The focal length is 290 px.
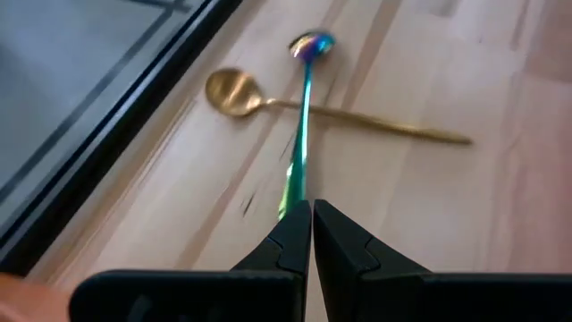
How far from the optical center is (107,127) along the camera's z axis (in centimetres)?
20.3

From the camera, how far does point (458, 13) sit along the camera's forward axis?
0.23 metres

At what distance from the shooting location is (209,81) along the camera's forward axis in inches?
8.14

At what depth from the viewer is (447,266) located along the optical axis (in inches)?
5.79

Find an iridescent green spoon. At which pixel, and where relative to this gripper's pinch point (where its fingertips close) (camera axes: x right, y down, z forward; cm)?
[302, 125], offset (0.0, -4.5, 8.3)

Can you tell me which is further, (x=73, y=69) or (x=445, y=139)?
(x=73, y=69)

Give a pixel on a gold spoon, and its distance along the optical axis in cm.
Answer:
(267, 101), 21.1 cm

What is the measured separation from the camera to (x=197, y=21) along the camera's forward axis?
0.24 metres

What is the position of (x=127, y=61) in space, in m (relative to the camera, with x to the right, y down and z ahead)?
(-0.919, -0.588, 1.643)

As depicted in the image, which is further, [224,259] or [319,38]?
[319,38]

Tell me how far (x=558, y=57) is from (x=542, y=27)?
0.100ft

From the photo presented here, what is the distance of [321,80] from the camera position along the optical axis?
21.7 cm

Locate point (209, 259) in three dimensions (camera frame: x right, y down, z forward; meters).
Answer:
(-0.045, 0.055, 0.166)

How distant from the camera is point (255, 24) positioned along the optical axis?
0.844 feet

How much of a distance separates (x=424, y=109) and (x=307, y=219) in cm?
14.6

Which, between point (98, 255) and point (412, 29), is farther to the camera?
point (412, 29)

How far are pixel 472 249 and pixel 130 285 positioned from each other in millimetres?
165

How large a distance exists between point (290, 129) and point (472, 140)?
0.12 m

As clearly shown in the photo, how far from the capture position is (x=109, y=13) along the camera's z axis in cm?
189.4
